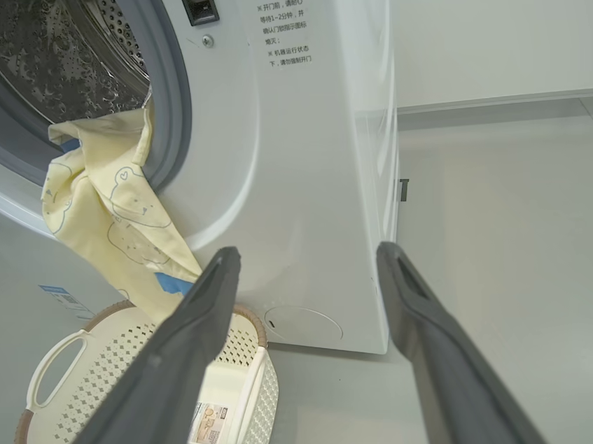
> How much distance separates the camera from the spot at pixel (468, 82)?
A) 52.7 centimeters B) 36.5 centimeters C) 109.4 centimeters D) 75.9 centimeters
D
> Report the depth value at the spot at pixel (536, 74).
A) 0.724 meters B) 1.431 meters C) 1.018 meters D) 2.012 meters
A
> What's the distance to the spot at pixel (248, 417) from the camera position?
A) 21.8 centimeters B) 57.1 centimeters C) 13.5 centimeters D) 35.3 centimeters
D
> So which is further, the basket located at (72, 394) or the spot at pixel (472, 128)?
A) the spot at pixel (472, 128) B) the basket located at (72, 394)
A
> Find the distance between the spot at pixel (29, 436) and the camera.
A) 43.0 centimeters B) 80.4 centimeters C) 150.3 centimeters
A
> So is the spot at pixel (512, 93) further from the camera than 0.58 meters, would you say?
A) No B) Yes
B
